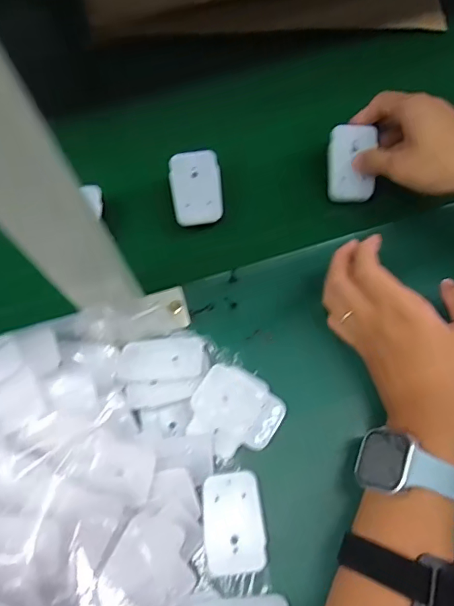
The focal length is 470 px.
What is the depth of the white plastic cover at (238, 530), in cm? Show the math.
Endpoints: (228, 472), (240, 574)
Real span ≈ 7.5 cm
Span in the image = sqrt((240 - 228)^2 + (574 - 472)^2) = 103 px
Depth = focal length * real span / span in the image = 470 * 7.5 / 103 = 34.2 cm
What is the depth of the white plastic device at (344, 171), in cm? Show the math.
Endpoints: (354, 124), (350, 202)
Real span ≈ 7.6 cm
Span in the image = sqrt((354 - 350)^2 + (202 - 124)^2) = 78 px
Depth = focal length * real span / span in the image = 470 * 7.6 / 78 = 45.8 cm
